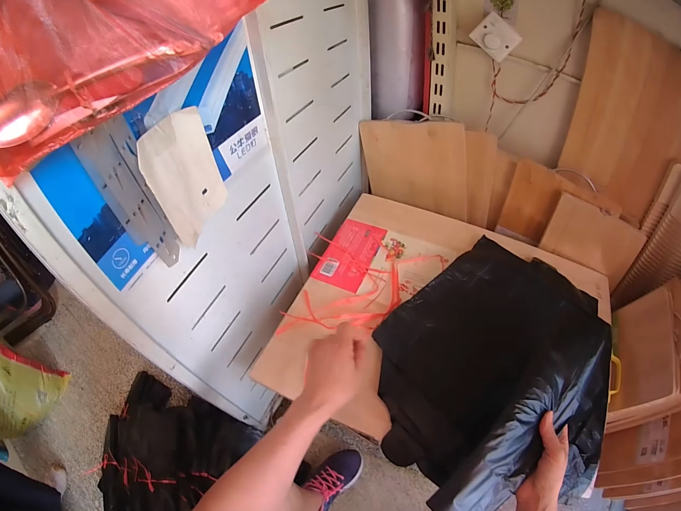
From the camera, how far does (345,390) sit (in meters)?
0.391

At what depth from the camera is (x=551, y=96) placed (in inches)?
21.59

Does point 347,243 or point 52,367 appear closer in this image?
point 347,243

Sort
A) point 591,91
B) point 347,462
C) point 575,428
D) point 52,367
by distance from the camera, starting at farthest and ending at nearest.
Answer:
1. point 52,367
2. point 347,462
3. point 591,91
4. point 575,428

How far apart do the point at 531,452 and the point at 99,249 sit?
550mm

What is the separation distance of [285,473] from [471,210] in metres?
0.711

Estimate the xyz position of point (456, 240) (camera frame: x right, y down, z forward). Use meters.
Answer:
(0.259, -0.036, 0.698)

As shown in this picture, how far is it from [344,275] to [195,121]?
16.45 inches

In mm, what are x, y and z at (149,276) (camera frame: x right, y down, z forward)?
(-226, 23, 339)

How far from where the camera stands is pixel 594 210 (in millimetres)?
560

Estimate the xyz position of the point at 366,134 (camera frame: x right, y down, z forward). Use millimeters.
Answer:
(67, -304, 778)

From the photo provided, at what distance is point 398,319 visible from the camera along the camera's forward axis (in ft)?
1.777

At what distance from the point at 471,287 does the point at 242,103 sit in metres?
0.485

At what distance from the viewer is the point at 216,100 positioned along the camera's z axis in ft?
1.121

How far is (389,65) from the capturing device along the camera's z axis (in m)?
0.681

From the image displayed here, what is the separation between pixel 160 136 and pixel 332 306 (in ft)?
1.371

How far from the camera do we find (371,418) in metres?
0.466

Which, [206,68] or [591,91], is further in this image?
[591,91]

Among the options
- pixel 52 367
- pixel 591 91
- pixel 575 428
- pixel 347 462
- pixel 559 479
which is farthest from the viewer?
pixel 52 367

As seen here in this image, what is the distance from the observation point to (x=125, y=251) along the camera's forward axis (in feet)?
0.975

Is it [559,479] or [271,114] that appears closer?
[559,479]

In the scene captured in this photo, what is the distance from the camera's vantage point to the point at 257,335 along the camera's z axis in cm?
63.9

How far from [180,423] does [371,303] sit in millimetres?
504
